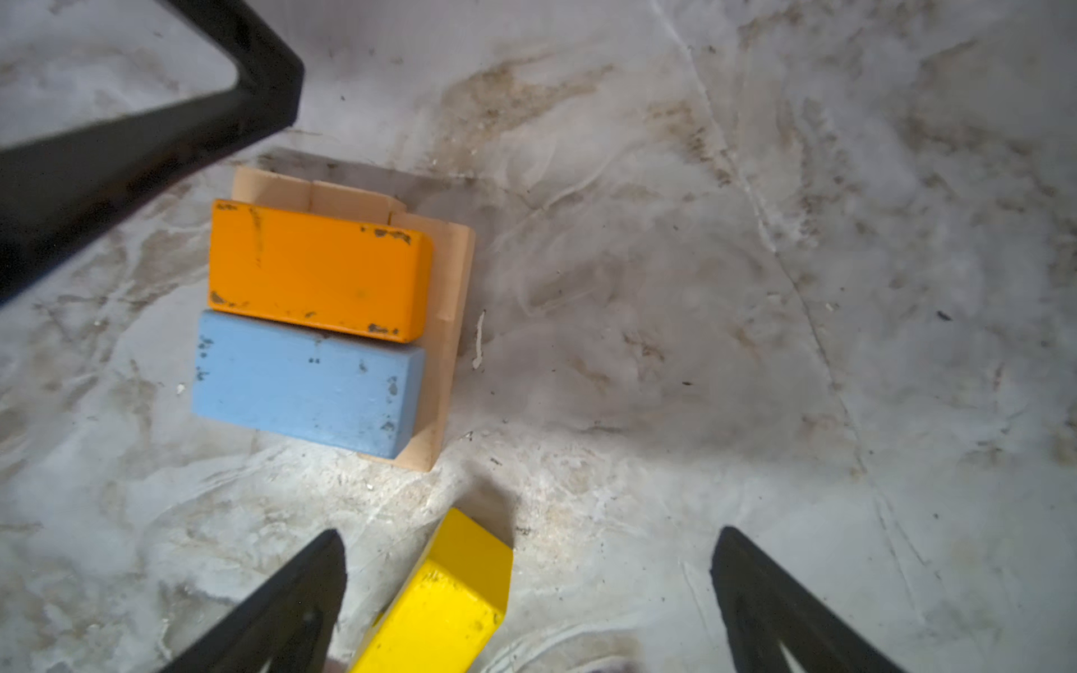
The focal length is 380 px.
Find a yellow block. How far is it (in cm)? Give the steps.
Position in the image: (450, 587)
Edges: (401, 589), (485, 644)
Apparent span = √((485 - 401)² + (644 - 589)²) = 100 px
Actual span ≈ 2.9 cm
Depth = focal length · actual span / apparent span = 380 · 2.9 / 100 = 11.0 cm
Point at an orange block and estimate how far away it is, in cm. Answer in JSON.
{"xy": [318, 270], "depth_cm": 10.4}
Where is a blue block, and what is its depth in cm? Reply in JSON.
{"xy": [307, 385], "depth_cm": 10.6}
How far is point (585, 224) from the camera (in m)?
0.13
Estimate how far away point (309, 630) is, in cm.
8.1
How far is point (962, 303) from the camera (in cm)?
12.7
